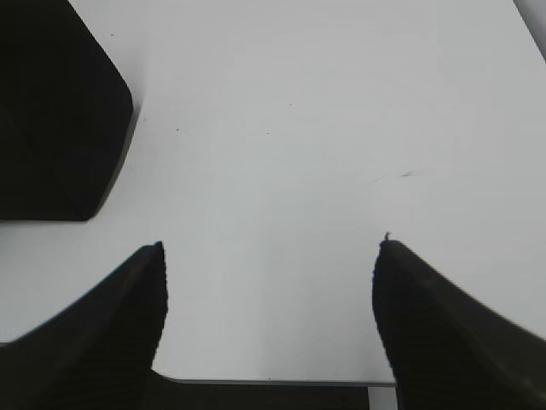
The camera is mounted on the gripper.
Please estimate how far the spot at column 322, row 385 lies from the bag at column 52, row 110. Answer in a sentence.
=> That's roughly 28.8cm.
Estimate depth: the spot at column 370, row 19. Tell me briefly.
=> Roughly 52.9cm from the viewpoint.
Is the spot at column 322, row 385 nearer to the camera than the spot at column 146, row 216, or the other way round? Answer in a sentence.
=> The spot at column 322, row 385 is in front.
